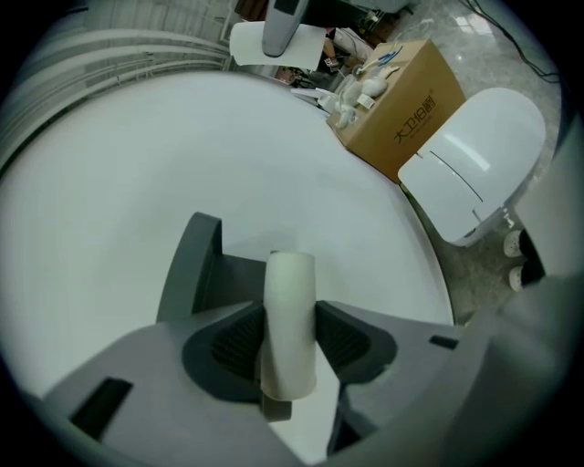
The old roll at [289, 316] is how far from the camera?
Roughly 2.8 in from the viewpoint.

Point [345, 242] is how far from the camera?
Roughly 11.2 in from the viewpoint.

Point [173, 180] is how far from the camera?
Roughly 7.5 in from the viewpoint.

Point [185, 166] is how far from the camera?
Roughly 8.5 in from the viewpoint.

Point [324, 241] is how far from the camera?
Roughly 10.4 in from the viewpoint.

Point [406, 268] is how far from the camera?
Roughly 13.3 in from the viewpoint.

